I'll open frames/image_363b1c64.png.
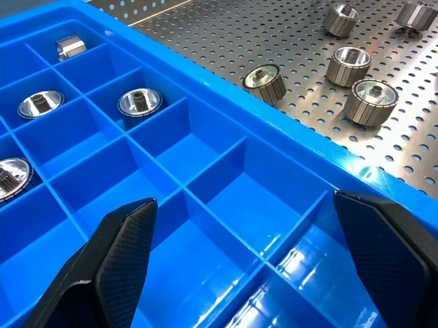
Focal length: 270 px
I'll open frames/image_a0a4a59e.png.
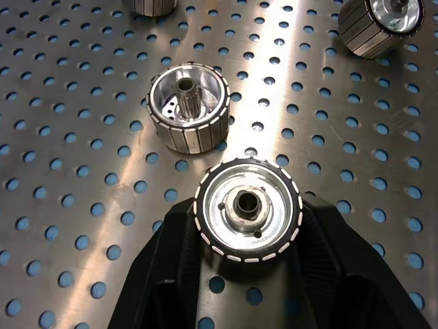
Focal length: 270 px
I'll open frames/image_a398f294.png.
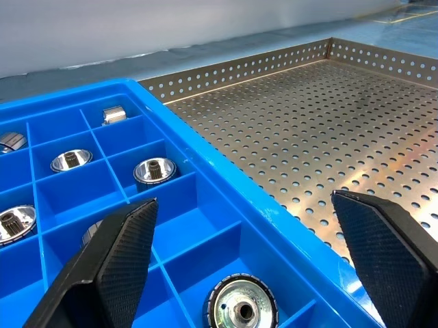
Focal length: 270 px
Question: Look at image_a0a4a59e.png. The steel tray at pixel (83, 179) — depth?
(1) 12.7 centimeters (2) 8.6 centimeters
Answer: 1

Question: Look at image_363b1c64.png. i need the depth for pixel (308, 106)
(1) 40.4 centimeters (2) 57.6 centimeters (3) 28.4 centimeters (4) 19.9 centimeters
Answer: 3

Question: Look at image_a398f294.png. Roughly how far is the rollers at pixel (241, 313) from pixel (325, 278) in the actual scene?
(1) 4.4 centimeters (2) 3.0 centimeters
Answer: 1

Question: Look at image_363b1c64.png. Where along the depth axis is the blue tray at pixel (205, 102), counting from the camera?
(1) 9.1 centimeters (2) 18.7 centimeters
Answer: 2

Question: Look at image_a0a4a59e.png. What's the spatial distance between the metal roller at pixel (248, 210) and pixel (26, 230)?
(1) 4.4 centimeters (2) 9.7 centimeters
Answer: 2

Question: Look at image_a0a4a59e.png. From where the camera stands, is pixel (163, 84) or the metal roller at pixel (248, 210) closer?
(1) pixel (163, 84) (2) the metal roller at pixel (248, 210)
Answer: 2

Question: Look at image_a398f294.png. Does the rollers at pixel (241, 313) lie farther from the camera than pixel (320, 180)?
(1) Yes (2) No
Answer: 2

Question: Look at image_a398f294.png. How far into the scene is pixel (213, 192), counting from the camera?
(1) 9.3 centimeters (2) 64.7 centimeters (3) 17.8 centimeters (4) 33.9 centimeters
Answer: 3

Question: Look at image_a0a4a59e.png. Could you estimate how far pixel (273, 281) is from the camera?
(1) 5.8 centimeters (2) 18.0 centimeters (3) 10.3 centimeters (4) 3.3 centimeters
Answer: 3

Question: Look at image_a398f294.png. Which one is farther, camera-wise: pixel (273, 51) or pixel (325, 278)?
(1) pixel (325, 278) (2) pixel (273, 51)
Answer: 2

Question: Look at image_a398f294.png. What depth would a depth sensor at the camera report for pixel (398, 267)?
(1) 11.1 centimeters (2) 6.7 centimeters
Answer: 2

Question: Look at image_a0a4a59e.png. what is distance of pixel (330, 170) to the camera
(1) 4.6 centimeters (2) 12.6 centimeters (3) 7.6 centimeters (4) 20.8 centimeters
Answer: 2

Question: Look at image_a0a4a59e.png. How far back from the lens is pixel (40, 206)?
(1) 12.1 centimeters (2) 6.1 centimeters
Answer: 1

